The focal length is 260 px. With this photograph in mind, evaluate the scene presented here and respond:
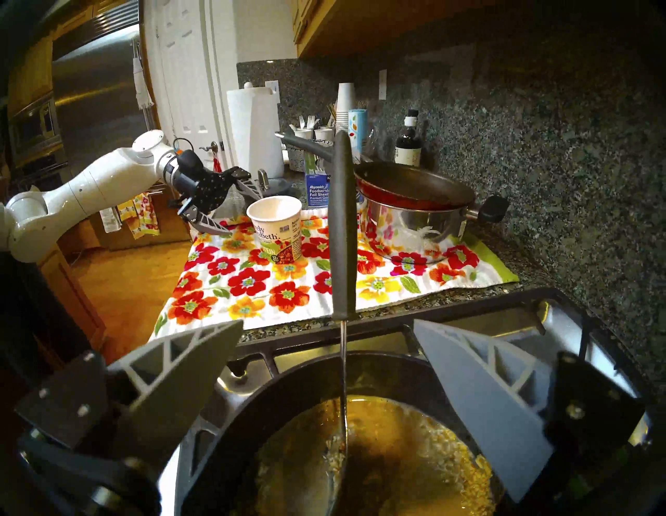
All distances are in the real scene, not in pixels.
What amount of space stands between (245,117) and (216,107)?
2.967 ft

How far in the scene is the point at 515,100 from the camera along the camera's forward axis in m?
0.390

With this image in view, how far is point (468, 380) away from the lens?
71 mm

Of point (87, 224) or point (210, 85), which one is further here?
point (87, 224)

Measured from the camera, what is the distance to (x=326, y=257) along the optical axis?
17.71 inches

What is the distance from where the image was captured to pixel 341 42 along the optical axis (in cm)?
86.6

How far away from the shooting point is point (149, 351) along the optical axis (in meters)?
0.073

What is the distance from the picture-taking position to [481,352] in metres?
0.073

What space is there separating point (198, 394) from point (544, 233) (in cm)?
52.4

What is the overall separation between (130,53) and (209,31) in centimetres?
100.3

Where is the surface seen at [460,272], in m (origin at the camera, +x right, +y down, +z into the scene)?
(0.206, 0.026, 0.383)

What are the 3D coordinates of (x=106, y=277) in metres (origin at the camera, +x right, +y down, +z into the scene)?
(-1.907, 0.191, 1.913)

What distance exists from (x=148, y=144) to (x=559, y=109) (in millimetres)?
749

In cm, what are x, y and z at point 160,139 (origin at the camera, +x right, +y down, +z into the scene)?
(-35.2, -24.4, 48.0)

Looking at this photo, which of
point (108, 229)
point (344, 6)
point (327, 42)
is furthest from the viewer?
point (108, 229)

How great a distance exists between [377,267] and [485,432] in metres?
0.357

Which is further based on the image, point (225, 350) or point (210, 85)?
point (210, 85)

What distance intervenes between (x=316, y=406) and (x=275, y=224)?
27.8cm

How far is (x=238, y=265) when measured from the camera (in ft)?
1.433

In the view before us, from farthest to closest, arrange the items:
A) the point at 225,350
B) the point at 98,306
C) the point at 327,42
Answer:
1. the point at 98,306
2. the point at 327,42
3. the point at 225,350

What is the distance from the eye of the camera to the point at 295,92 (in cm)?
126.7

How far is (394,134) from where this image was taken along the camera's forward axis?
907mm

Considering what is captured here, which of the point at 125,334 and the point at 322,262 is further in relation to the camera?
the point at 125,334
